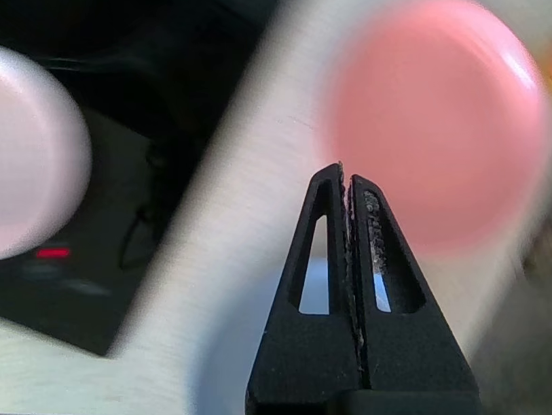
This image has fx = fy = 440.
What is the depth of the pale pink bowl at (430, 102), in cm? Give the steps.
Actual span ≈ 20.7 cm
Endpoints: (364, 27), (522, 207)
Span in the image = √((522 - 364)² + (207 - 27)²) = 240 px
Depth = focal length · actual span / span in the image = 440 · 20.7 / 240 = 38.0 cm
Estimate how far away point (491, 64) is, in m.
0.382
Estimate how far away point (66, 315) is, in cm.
32.2
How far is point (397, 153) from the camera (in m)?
0.369
